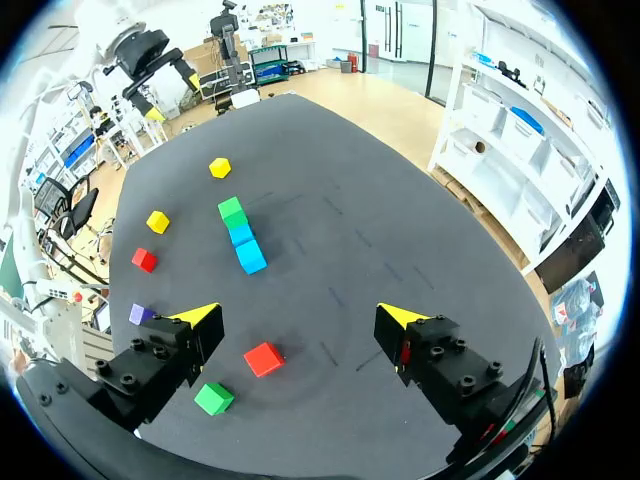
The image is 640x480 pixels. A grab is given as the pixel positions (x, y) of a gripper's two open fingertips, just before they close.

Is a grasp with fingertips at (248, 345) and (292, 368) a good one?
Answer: Yes

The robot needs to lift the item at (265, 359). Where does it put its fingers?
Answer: [[249, 370], [286, 348]]

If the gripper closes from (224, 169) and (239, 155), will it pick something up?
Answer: No

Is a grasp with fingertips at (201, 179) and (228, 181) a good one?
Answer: No

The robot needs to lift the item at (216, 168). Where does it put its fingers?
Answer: [[212, 179], [231, 163]]

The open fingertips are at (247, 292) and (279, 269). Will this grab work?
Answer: No

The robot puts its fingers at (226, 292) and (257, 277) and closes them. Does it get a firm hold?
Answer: No

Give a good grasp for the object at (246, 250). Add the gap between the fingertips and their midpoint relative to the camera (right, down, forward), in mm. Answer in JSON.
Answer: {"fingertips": [[237, 269], [269, 252]], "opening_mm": 52, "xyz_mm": [-73, 38, 285]}

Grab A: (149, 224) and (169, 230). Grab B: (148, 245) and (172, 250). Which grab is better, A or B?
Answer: A

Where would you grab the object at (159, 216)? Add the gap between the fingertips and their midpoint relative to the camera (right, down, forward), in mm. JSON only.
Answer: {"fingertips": [[150, 239], [171, 211]], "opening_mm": 72, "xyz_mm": [-284, -15, 341]}

